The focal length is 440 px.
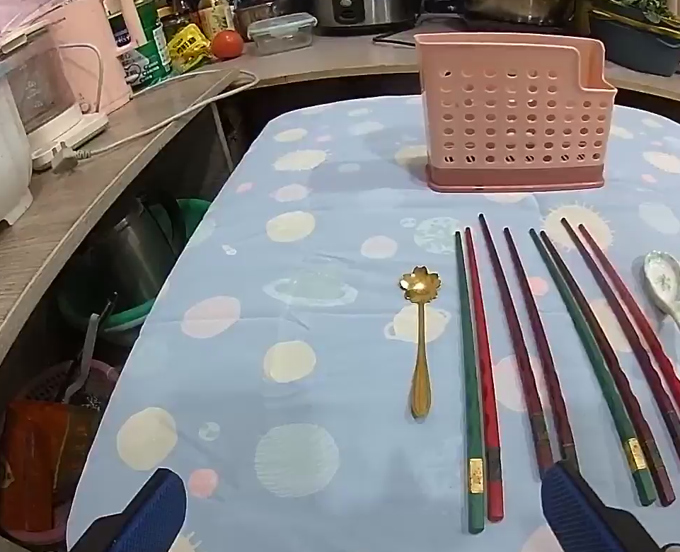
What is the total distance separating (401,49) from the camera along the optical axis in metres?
0.76

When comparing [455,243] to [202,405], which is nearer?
[202,405]

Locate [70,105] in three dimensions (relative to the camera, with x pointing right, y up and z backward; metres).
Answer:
(-0.426, 0.286, -0.559)

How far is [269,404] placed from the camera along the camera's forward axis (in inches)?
10.06

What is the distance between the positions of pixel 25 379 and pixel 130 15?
649 mm

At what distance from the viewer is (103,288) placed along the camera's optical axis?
24.45 inches

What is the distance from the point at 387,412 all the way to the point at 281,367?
0.08m

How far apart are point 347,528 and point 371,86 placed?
2.329ft

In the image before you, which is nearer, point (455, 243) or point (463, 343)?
point (463, 343)

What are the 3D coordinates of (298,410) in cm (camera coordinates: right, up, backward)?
(-2.5, -7.9, -24.9)

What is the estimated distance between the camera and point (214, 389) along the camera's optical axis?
0.886ft

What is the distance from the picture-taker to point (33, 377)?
0.56m

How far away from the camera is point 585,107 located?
0.33 m

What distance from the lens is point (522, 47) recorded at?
303mm

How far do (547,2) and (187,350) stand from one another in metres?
0.95

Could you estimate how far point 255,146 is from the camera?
1.885ft

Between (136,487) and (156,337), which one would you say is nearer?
(136,487)

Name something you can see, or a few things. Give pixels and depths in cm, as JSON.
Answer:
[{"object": "wooden counter", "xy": [6, 277], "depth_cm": 31.4}, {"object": "gold flower-shaped spoon", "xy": [419, 341], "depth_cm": 27.4}, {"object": "pink perforated utensil holder", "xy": [515, 118], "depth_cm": 34.8}, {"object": "white ceramic spoon", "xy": [669, 293], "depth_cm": 26.5}]
